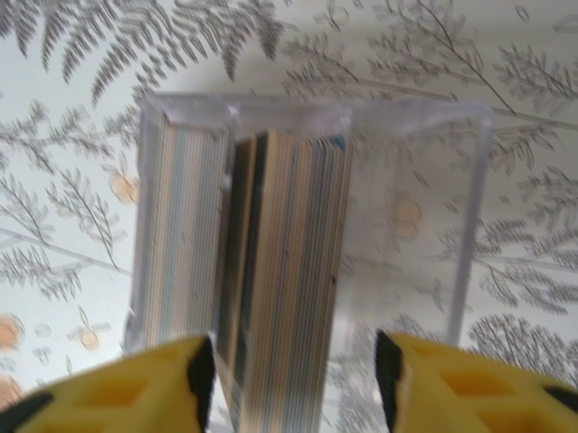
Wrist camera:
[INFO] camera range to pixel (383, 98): 14.6 cm
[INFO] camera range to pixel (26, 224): 17.6 cm
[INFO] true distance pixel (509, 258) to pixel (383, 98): 8.3 cm
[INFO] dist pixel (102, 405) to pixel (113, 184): 12.1 cm
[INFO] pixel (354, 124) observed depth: 14.9 cm
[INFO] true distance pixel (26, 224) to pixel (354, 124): 16.6 cm
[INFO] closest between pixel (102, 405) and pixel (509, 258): Pixel (102, 405)
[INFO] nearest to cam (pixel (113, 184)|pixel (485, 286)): Pixel (485, 286)
